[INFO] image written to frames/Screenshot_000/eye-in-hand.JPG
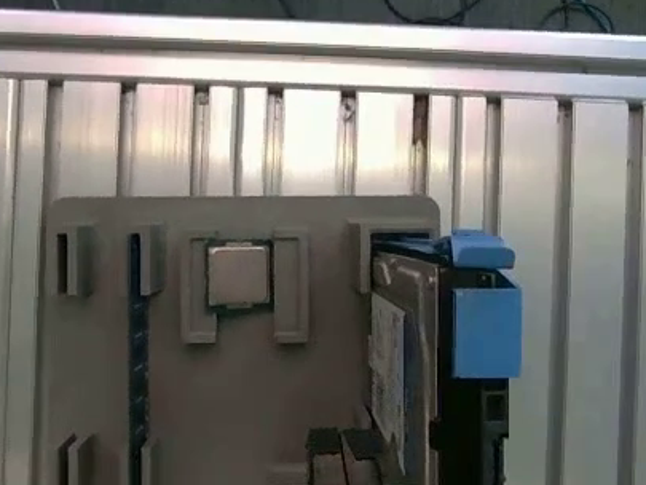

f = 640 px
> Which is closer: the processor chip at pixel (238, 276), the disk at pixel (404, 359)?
The disk
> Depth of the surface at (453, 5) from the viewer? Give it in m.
~1.190 metres
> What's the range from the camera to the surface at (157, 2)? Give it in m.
~1.160 metres
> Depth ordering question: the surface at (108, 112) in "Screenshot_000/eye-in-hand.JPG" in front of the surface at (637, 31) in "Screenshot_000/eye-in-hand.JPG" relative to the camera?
Yep
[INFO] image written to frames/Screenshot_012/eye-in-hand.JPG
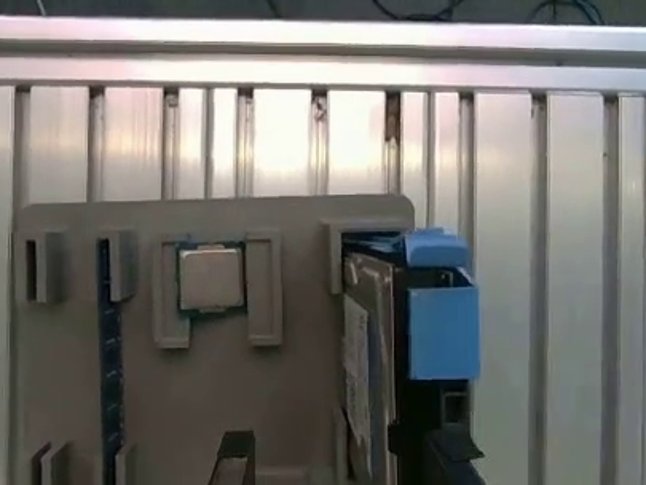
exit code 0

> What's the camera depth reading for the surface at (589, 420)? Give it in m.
~0.351 metres
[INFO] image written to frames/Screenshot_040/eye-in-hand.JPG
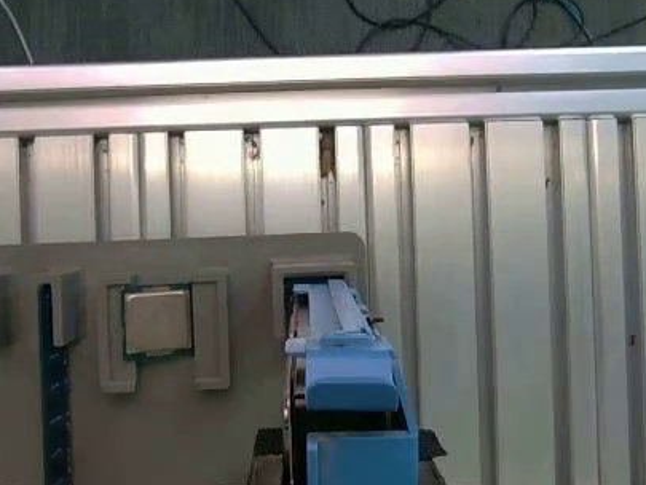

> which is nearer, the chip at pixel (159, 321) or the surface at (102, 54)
The chip at pixel (159, 321)
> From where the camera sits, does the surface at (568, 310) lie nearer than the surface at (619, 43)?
Yep
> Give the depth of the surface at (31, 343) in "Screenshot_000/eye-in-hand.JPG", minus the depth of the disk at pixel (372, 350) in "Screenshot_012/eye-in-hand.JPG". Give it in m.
0.121 metres
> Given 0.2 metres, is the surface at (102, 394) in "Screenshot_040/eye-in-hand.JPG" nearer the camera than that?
Nope
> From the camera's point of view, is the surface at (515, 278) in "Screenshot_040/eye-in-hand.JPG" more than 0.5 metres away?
Nope
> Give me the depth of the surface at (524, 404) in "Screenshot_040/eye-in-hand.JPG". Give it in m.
~0.342 metres
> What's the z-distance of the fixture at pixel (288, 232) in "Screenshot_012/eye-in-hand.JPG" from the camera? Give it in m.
~0.330 metres
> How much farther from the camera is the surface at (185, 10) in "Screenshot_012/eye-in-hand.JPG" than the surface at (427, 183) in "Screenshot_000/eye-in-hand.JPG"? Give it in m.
0.812 metres
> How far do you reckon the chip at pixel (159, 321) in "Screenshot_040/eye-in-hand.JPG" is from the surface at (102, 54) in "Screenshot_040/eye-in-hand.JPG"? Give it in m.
~0.981 metres
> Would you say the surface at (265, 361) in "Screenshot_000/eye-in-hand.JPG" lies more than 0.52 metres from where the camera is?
Nope
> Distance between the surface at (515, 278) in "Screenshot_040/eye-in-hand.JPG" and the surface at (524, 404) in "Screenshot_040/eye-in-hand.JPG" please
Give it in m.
~0.067 metres
